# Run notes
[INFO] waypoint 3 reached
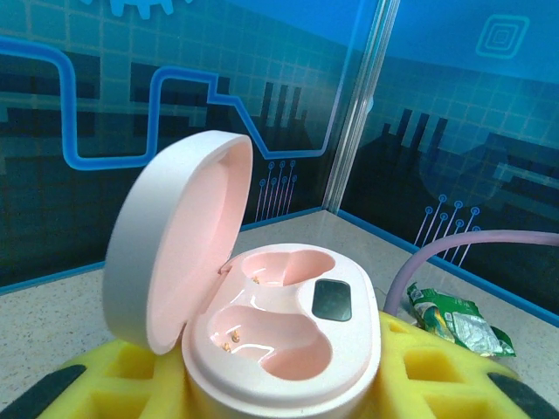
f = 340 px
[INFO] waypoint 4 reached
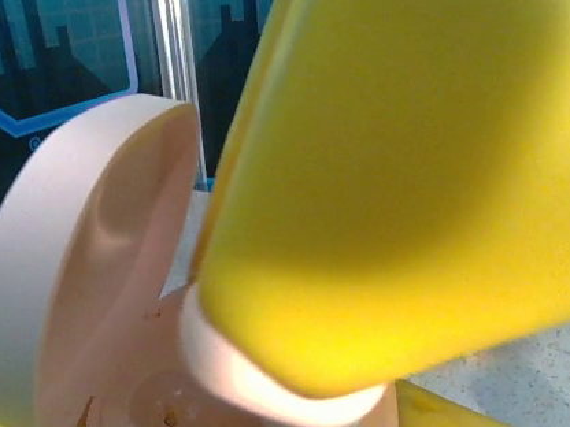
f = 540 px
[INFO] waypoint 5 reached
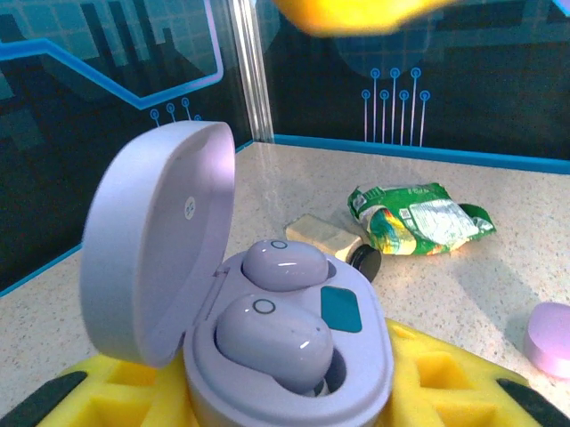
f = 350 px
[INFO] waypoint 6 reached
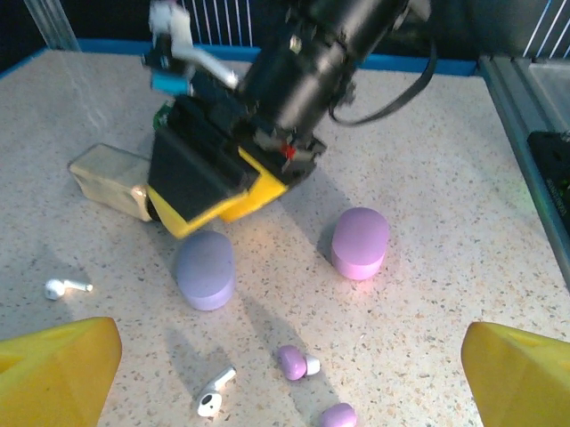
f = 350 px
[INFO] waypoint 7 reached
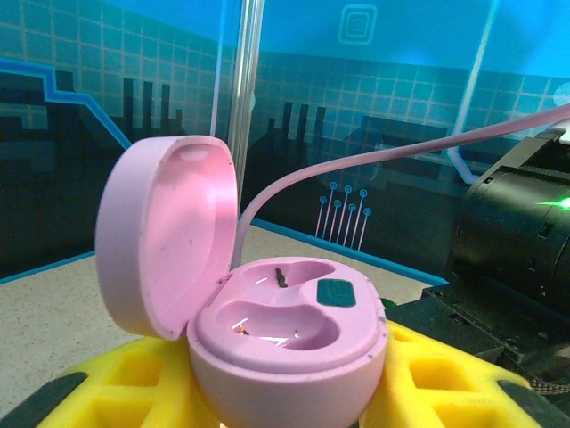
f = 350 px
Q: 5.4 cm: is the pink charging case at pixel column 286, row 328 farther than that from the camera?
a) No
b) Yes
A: b) Yes
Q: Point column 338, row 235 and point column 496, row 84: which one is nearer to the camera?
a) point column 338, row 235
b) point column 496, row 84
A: b) point column 496, row 84
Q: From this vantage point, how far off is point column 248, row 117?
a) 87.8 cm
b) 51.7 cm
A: a) 87.8 cm
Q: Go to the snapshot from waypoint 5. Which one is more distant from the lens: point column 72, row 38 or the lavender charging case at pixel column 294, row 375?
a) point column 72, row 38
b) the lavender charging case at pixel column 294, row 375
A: a) point column 72, row 38
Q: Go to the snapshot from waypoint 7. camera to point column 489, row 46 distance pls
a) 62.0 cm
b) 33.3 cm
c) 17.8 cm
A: a) 62.0 cm
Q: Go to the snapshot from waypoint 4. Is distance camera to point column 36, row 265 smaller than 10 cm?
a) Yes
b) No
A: a) Yes
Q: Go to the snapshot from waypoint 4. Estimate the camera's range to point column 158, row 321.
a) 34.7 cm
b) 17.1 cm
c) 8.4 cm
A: c) 8.4 cm
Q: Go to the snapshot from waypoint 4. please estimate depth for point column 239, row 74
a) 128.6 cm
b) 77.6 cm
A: b) 77.6 cm
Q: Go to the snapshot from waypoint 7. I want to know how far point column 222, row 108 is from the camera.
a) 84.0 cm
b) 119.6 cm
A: a) 84.0 cm
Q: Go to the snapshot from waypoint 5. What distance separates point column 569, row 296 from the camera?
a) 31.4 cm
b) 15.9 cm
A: a) 31.4 cm
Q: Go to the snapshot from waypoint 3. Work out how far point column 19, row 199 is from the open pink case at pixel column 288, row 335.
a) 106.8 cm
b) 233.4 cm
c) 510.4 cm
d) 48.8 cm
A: d) 48.8 cm
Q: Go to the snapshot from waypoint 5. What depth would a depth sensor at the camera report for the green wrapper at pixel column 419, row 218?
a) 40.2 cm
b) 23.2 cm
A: a) 40.2 cm
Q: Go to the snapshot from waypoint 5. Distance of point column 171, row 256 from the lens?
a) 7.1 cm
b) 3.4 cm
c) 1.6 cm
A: a) 7.1 cm
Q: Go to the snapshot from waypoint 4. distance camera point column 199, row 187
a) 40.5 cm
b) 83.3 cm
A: b) 83.3 cm
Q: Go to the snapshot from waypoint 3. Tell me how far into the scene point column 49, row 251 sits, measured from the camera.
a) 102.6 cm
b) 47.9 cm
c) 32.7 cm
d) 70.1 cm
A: b) 47.9 cm
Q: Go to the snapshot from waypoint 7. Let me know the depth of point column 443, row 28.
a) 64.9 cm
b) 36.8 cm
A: a) 64.9 cm
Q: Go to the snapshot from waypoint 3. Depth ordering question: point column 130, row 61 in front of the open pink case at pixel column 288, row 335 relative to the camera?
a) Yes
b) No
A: b) No
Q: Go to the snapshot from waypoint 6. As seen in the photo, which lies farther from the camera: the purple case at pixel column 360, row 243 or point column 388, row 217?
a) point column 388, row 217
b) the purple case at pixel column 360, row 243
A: a) point column 388, row 217
